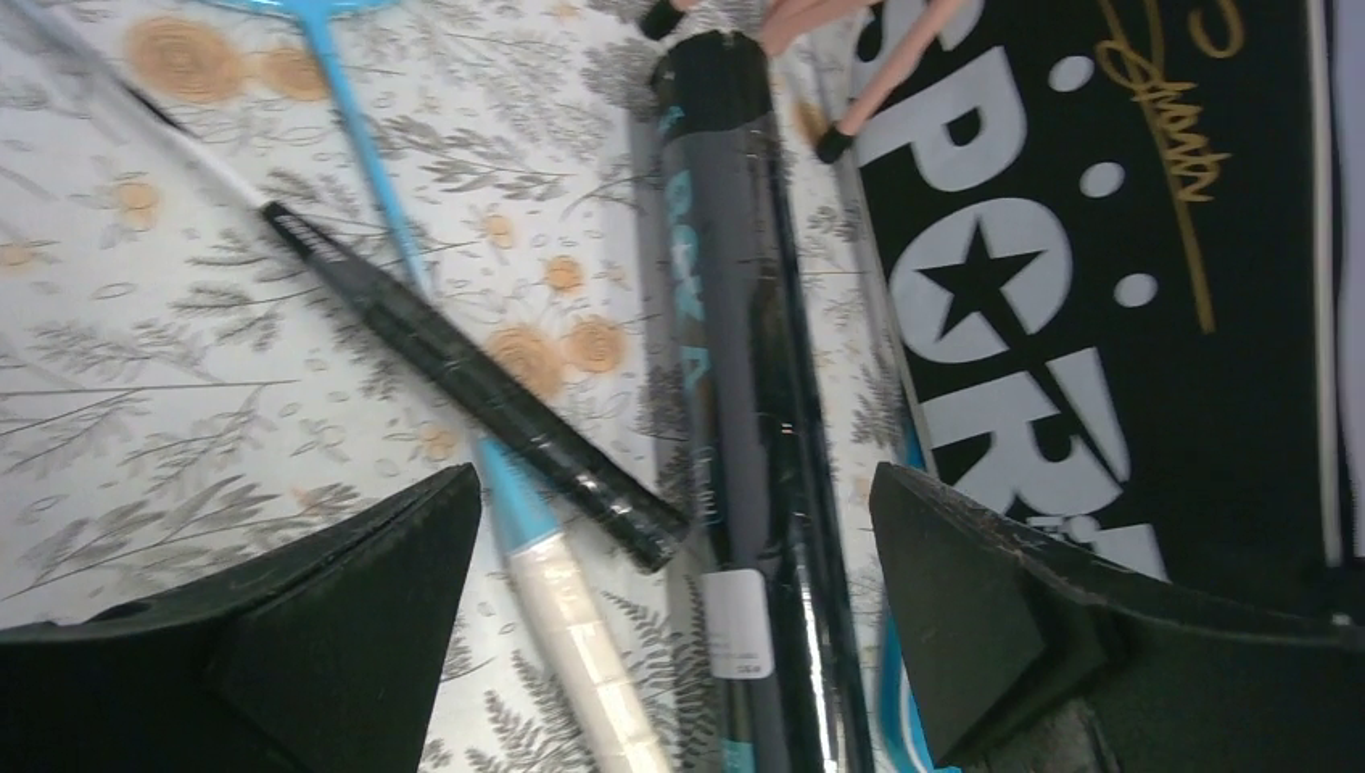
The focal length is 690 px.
The black-wrapped racket handle width?
0.9 inches
how long the black-wrapped racket handle is?
8.2 inches
What's the straight distance from the black-wrapped racket handle at (414, 329) over to the black tube at (784, 664)?
7.8 inches
